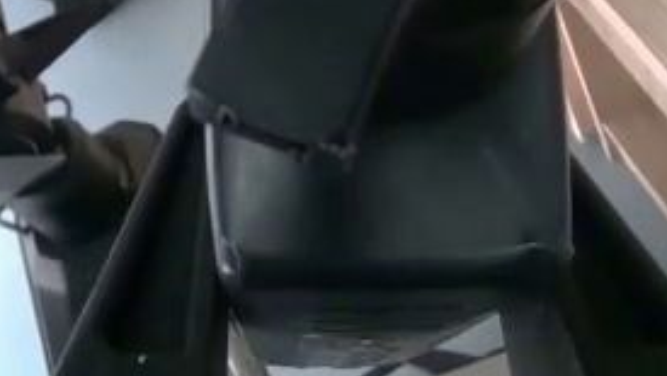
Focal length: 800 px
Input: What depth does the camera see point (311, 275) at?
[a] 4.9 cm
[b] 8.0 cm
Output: [b] 8.0 cm
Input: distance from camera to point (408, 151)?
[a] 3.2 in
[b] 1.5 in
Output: [a] 3.2 in
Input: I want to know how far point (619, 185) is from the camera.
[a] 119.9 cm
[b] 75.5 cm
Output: [a] 119.9 cm
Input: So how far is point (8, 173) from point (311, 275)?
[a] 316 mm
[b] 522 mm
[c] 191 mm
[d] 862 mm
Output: [b] 522 mm
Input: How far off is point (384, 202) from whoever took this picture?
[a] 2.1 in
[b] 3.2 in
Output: [b] 3.2 in
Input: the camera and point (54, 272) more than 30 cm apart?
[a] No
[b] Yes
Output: [b] Yes
